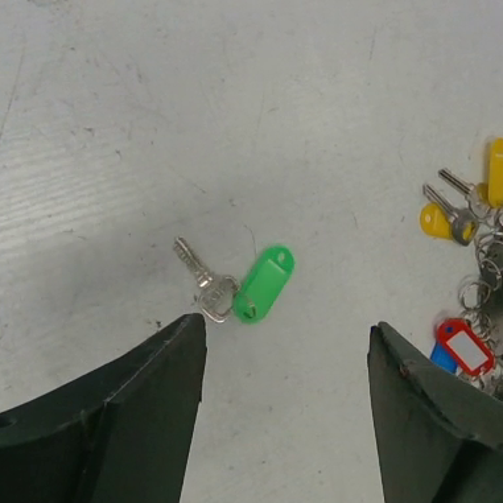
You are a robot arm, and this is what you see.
1. To tow the green key at pixel (271, 271) farther from the yellow key at pixel (497, 152), which way should the robot drag it, right or left?
1. left
2. right
1
2. Suppose the picture is drawn on a screen starting at its top row. Which shows up first, the green key at pixel (271, 271) or the yellow key at pixel (497, 152)?
1. the green key
2. the yellow key
2
3. If someone at the camera is told to take the leftmost of the two, which do they pick, the yellow key at pixel (497, 152) or the green key at pixel (271, 271)?
1. the green key
2. the yellow key
1
